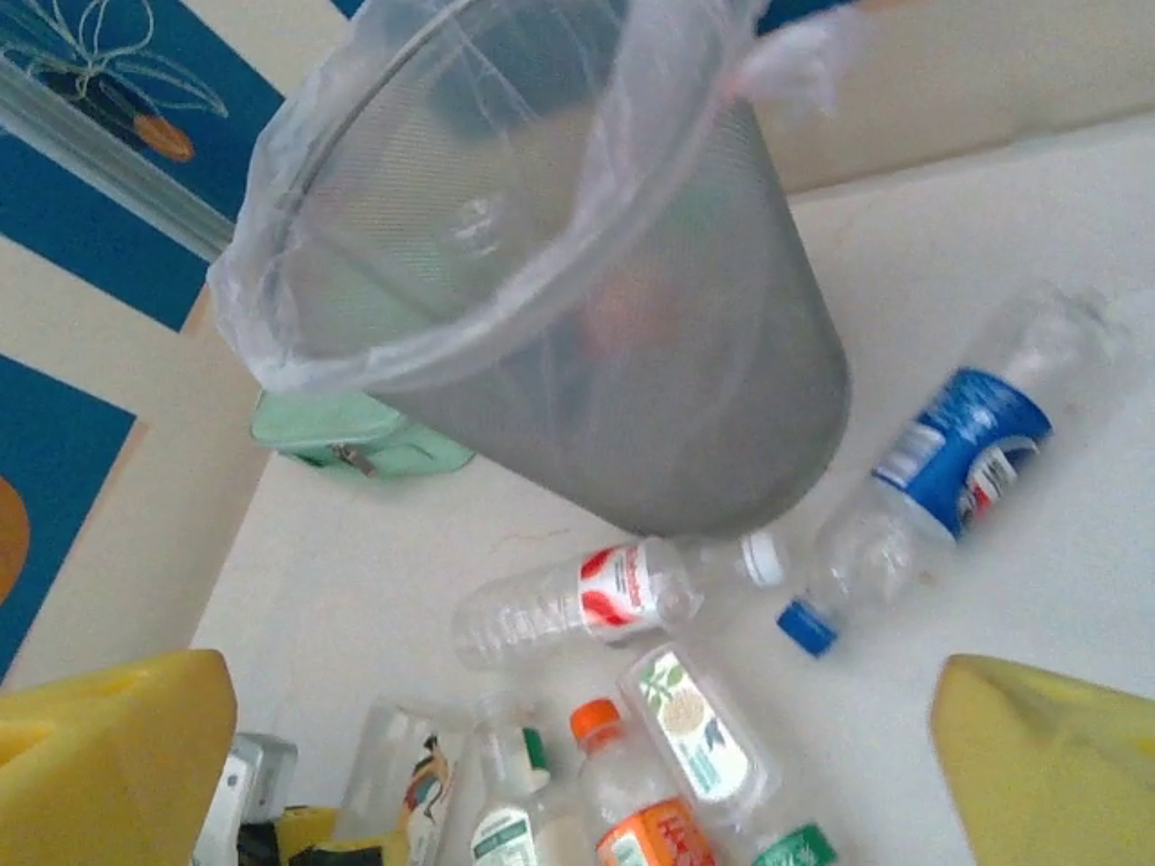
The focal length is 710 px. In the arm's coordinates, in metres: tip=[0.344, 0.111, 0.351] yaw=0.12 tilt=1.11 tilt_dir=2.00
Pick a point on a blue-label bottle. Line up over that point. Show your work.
Blue-label bottle: at (957, 451)
Spot straight below the gripper: (953, 819)
Error right in the picture: about 0.049 m
Error up in the picture: about 0.159 m
Picture right, in the arm's axes = (cos(yaw), sin(yaw)) = (cos(0.12), sin(0.12)) = (0.993, 0.120)
Picture up, in the arm's axes = (-sin(yaw), cos(yaw)) = (-0.120, 0.993)
Move = error right * picture right + error up * picture up = 0.049 * (0.993, 0.120) + 0.159 * (-0.120, 0.993) = (0.030, 0.164) m
Goal = tip + move = (0.344, 0.111) + (0.030, 0.164) = (0.374, 0.275) m
Length of the move = sqrt(0.030^2 + 0.164^2) = 0.167 m
Lined up before moving (within 0.02 m)? 0.167 >= 0.02, so no
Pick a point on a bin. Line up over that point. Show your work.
Bin: at (704, 379)
Spot straight below the gripper: (953, 819)
Error right in the picture: about -0.038 m
Error up in the picture: about 0.169 m
Picture right, in the arm's axes = (cos(yaw), sin(yaw)) = (cos(0.12), sin(0.12)) = (0.993, 0.120)
Picture up, in the arm's axes = (-sin(yaw), cos(yaw)) = (-0.120, 0.993)
Move = error right * picture right + error up * picture up = -0.038 * (0.993, 0.120) + 0.169 * (-0.120, 0.993) = (-0.058, 0.163) m
Goal = tip + move = (0.344, 0.111) + (-0.058, 0.163) = (0.286, 0.274) m
Length of the move = sqrt((-0.058)^2 + 0.163^2) = 0.173 m
Lined up before moving (within 0.02 m)? 0.173 >= 0.02, so no
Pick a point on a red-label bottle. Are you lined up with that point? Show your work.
Red-label bottle: at (605, 596)
Spot straight below the gripper: (953, 819)
Error right in the picture: about -0.154 m
Error up in the picture: about 0.120 m
Picture right, in the arm's axes = (cos(yaw), sin(yaw)) = (cos(0.12), sin(0.12)) = (0.993, 0.120)
Picture up, in the arm's axes = (-sin(yaw), cos(yaw)) = (-0.120, 0.993)
Move = error right * picture right + error up * picture up = -0.154 * (0.993, 0.120) + 0.120 * (-0.120, 0.993) = (-0.167, 0.101) m
Goal = tip + move = (0.344, 0.111) + (-0.167, 0.101) = (0.177, 0.212) m
Length of the move = sqrt((-0.167)^2 + 0.101^2) = 0.195 m
Lined up (within 0.02 m)? 0.195 >= 0.02, so no
